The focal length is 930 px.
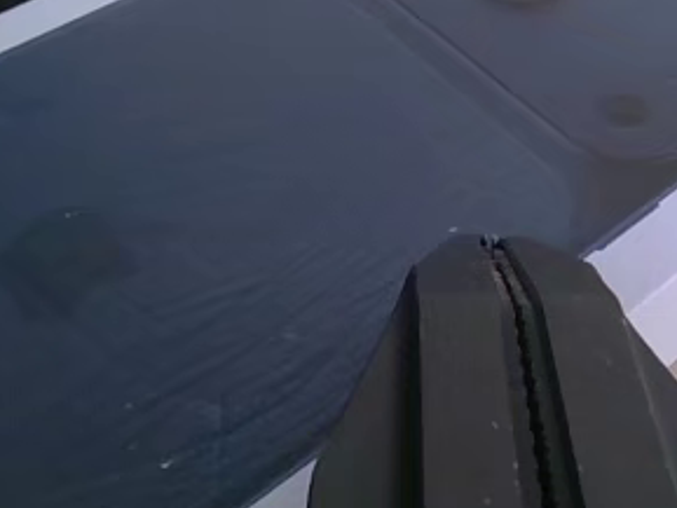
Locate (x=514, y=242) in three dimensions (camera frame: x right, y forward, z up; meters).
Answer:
(0.017, 0.088, 0.001)

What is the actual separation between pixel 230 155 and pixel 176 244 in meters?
0.014

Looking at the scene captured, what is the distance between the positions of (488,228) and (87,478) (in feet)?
0.169

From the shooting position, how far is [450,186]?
0.370 feet

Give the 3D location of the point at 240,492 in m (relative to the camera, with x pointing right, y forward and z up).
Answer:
(-0.009, 0.092, -0.023)

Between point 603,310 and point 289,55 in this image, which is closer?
point 603,310

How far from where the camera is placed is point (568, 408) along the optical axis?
0.216 feet

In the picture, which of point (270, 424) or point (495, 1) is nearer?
point (270, 424)

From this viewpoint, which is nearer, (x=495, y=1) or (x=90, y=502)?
(x=90, y=502)

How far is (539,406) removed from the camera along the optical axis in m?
0.068

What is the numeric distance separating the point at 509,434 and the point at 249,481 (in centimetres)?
3.6

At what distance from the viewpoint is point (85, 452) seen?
0.095m

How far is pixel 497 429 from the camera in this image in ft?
0.213

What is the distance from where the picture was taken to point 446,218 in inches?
4.33

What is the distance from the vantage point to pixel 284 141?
0.117 m

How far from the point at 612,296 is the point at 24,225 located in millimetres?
68

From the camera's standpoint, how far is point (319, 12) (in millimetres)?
130
